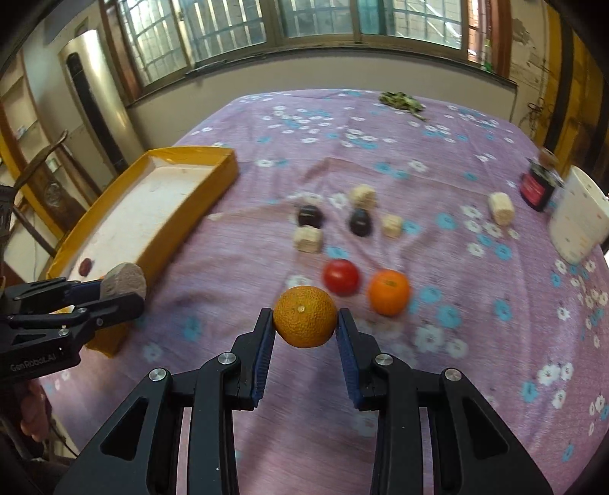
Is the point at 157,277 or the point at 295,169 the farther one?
the point at 295,169

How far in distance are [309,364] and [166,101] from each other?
6.297ft

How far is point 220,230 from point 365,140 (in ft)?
0.87

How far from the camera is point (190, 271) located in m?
0.23

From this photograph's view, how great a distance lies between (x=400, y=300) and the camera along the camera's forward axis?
6.21 inches

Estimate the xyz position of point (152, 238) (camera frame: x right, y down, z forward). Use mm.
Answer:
(-157, -16, 209)

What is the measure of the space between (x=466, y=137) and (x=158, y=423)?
54.7cm

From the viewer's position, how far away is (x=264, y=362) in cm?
8.2

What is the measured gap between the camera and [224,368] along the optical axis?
0.07m

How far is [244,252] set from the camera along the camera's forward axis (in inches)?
9.13

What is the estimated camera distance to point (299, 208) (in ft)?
0.82

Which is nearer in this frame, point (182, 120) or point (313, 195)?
point (313, 195)

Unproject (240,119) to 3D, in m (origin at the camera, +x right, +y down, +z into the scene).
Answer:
(-0.144, -0.313, 0.466)

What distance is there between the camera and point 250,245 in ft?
0.78

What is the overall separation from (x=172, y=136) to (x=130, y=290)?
1.93 meters

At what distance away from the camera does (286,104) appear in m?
0.47

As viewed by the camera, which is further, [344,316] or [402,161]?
[402,161]
